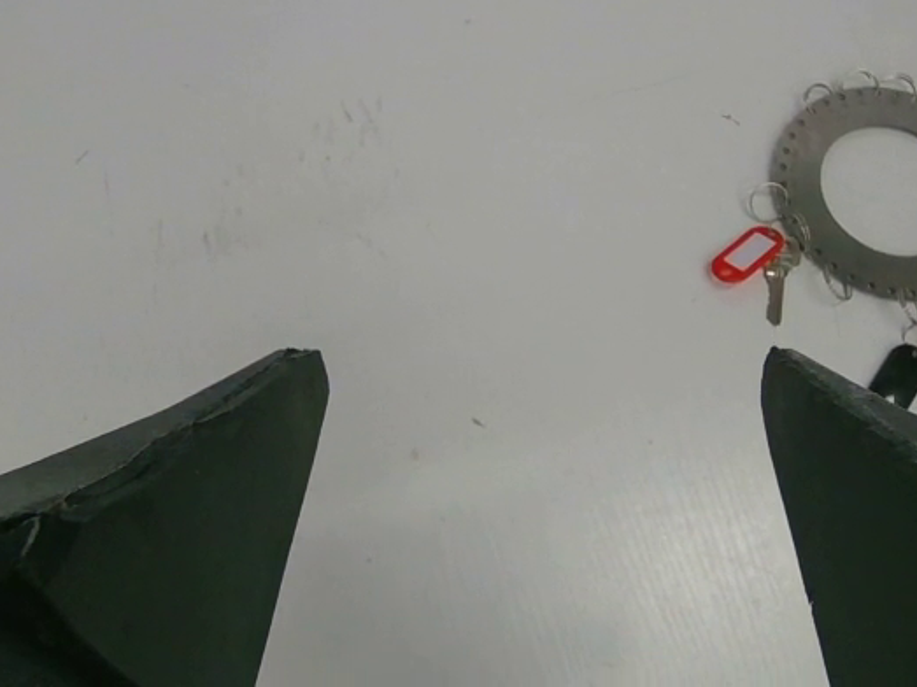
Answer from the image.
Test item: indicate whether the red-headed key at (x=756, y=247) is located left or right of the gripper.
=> For the red-headed key at (x=756, y=247), it's right.
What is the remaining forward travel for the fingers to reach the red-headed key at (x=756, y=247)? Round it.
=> Still 20 centimeters.
